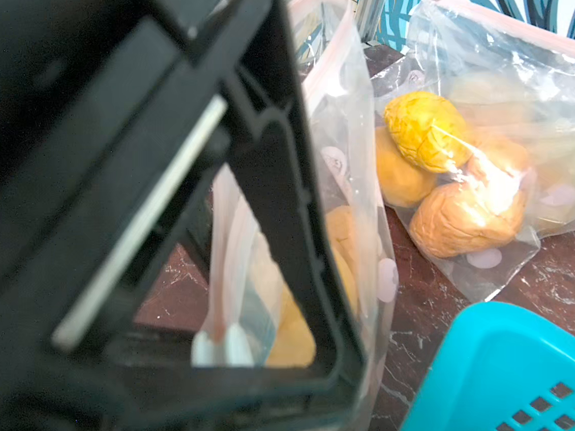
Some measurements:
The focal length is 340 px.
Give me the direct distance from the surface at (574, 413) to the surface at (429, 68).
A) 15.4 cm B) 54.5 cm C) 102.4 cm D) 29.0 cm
D) 29.0 cm
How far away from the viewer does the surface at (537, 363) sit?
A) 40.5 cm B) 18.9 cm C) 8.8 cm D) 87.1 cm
B) 18.9 cm
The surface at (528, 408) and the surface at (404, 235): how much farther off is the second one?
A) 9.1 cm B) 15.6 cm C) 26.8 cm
B) 15.6 cm
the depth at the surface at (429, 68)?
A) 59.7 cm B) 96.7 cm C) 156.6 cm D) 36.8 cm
D) 36.8 cm
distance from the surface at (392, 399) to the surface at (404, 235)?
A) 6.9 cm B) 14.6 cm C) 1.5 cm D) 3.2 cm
B) 14.6 cm
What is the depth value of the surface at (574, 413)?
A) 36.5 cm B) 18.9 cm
B) 18.9 cm
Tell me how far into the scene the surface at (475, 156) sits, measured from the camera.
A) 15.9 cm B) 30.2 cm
B) 30.2 cm
